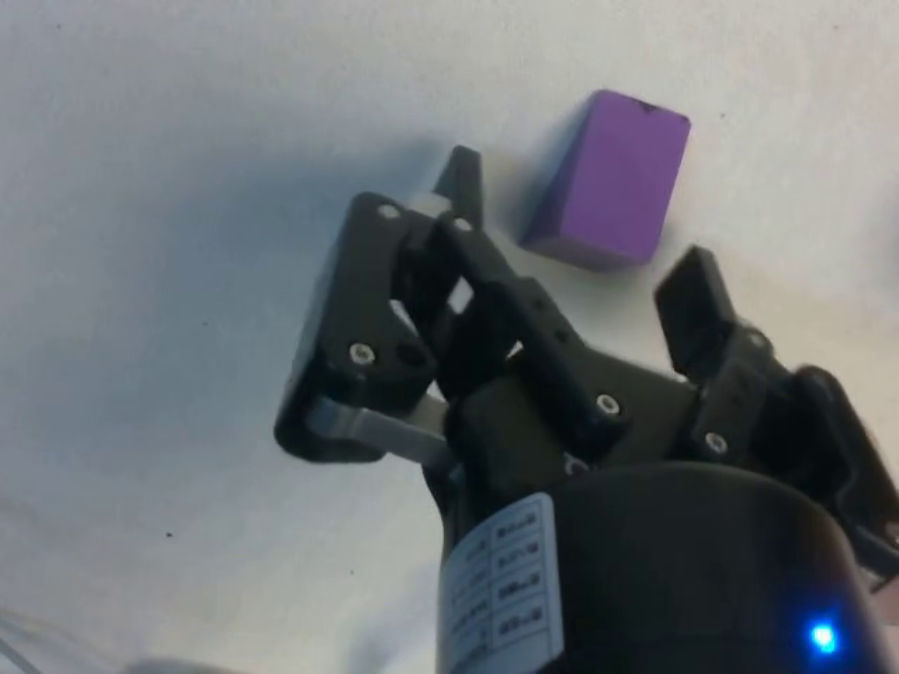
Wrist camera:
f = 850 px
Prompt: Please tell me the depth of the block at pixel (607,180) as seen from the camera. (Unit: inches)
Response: 9.3 inches

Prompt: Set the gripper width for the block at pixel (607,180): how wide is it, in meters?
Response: 0.033 meters

